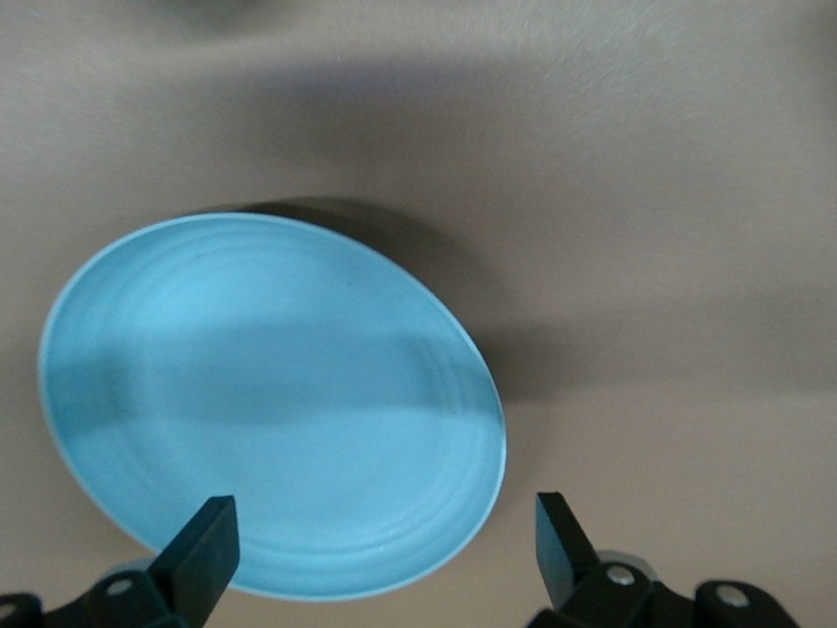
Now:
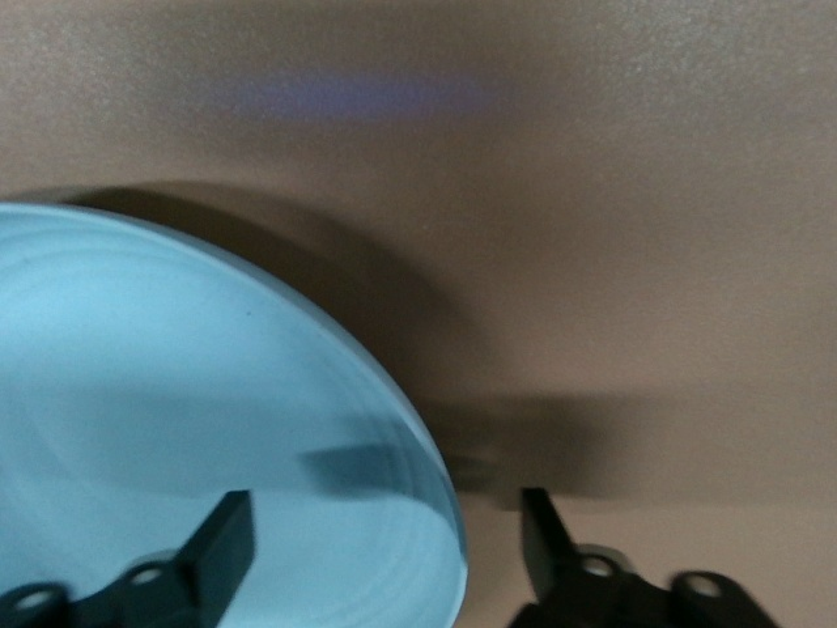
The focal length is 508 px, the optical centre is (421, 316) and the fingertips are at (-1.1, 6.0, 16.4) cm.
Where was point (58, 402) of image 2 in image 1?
[206, 361]
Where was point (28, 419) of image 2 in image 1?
[182, 377]
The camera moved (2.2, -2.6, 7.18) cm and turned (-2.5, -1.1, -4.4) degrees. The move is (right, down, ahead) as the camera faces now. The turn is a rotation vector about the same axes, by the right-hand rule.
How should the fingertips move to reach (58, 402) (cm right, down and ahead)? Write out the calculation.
In image 1: (206, 361)
Lens distortion: small
With the camera's turn undone = (206, 361) rotated by (2.5, 1.1, 4.4) degrees = (216, 322)
Parallax in x = 216 - 58 = 158 px
Pixels from centre = 216 - 421 = -205 px
Depth = (focal length * move right - pixels from centre * move ahead) / parallax = (508 * 2.2 - (-205) * 7.18) / 158 = (1117.6 - (-1471.9)) / 158 = 2589.5 / 158 = 16.4 cm
Right of the camera ≈ -11.9 cm
Down from the camera ≈ 2.8 cm
Offset = (right, down, depth) - fingertips = (-11.9, 2.8, 16.4) - (-1.1, 6.0, 16.4) = (-10.8, -3.2, 0.0) cm
If I closed now, would that point be between the fingertips? no
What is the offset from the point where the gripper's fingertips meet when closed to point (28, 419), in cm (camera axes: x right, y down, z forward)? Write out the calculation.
In image 1: (182, 377)
Lens distortion: small
With the camera's turn undone = (182, 377) rotated by (2.5, 1.1, 4.4) degrees = (192, 336)
Parallax in x = 192 - 28 = 164 px
Pixels from centre = 192 - 421 = -229 px
Depth = (focal length * move right - pixels from centre * move ahead) / parallax = (508 * 2.2 - (-229) * 7.18) / 164 = (1117.6 - (-1644.22)) / 164 = 2761.82 / 164 = 16.8 cm
Right of the camera ≈ -13.2 cm
Down from the camera ≈ 3.5 cm
Offset = (right, down, depth) - fingertips = (-13.2, 3.5, 16.8) - (-1.1, 6.0, 16.4) = (-12.1, -2.5, 0.4) cm
If I closed now, would that point be between the fingertips? no
